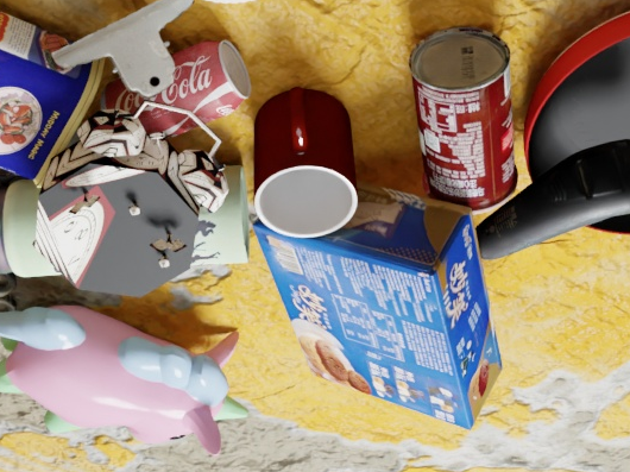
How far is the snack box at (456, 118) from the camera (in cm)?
78.0
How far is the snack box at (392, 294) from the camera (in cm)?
86.4
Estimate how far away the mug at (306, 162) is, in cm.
78.2
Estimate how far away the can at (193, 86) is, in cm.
76.4
